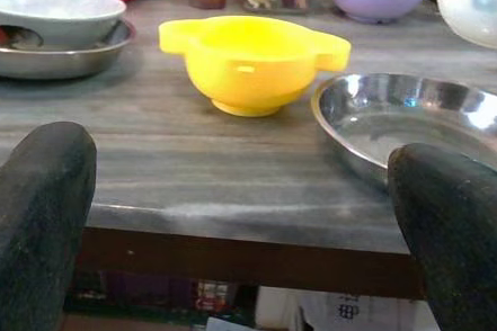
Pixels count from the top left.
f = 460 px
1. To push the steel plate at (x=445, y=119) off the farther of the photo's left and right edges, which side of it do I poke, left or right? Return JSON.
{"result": "right"}
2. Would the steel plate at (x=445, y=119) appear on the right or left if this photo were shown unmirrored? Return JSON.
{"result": "right"}
